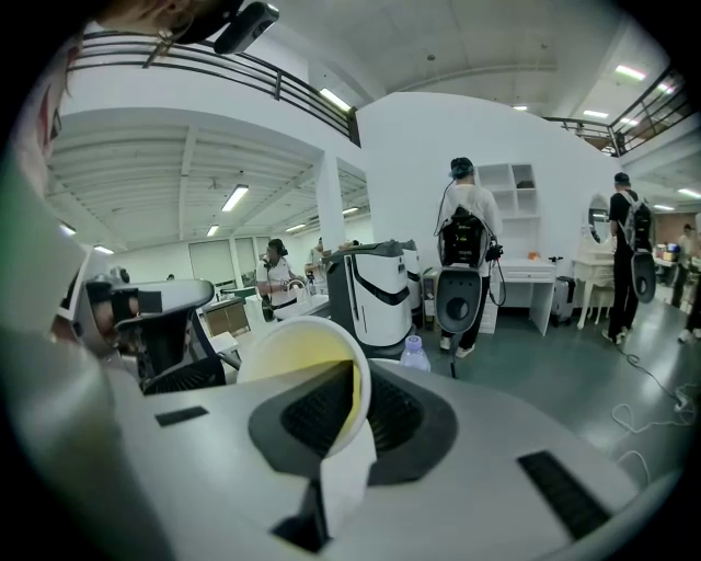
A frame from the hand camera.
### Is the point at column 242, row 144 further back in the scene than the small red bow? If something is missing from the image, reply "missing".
missing

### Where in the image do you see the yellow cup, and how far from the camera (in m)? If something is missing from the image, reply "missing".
column 288, row 363, 0.12 m

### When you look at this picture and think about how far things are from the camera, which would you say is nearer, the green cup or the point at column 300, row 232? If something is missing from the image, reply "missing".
missing

